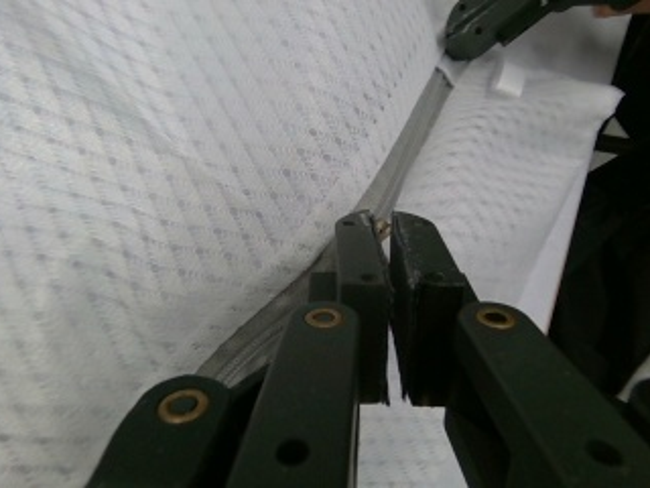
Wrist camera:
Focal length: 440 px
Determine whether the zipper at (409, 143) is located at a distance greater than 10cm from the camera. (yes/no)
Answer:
Yes
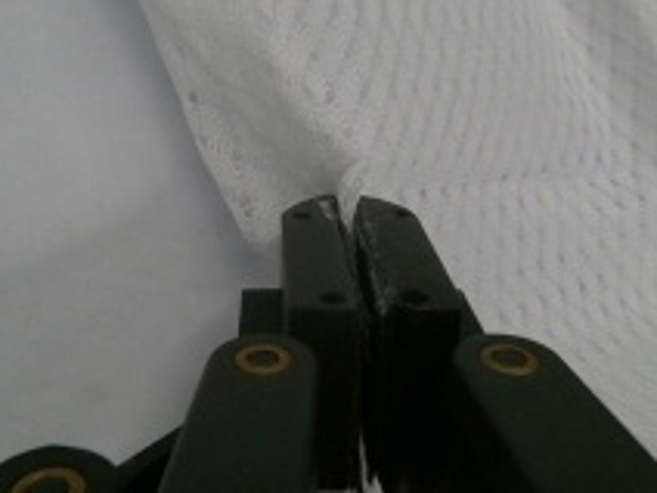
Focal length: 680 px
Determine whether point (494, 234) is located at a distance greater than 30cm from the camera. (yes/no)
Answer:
No
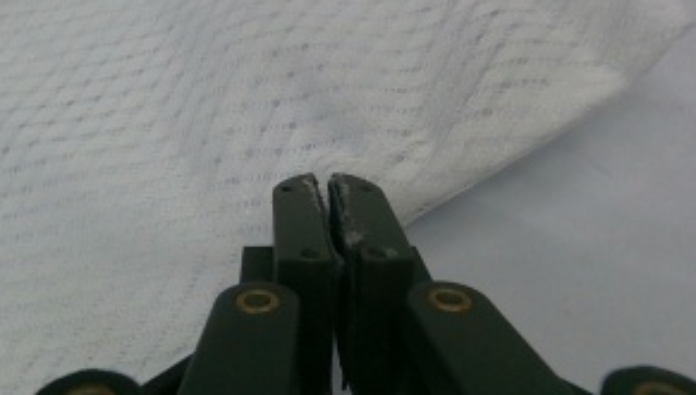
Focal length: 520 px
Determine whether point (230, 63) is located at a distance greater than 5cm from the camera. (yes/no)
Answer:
Yes
